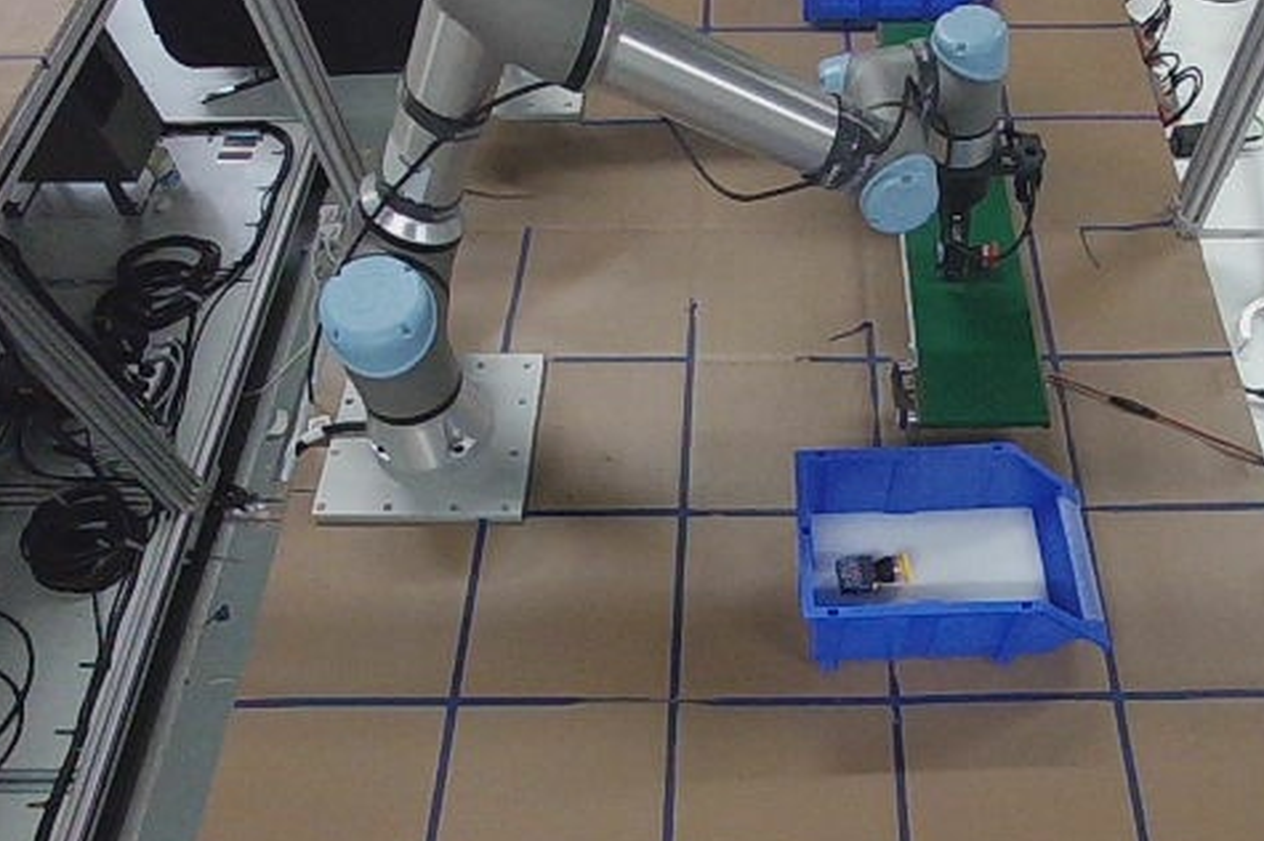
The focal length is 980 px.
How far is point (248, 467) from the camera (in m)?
2.19
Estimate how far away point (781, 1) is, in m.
1.69
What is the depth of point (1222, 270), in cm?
147.0
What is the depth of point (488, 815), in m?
1.00
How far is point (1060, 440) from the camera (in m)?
1.22
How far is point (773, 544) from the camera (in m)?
1.15
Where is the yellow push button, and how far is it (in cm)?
(855, 573), 107.3 cm
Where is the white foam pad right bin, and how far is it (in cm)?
(959, 557), 111.2 cm
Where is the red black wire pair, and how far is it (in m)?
(1110, 397), 1.257 m
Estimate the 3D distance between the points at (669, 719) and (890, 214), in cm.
56.1
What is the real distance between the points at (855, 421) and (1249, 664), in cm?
53.6
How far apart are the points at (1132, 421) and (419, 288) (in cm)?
85.8
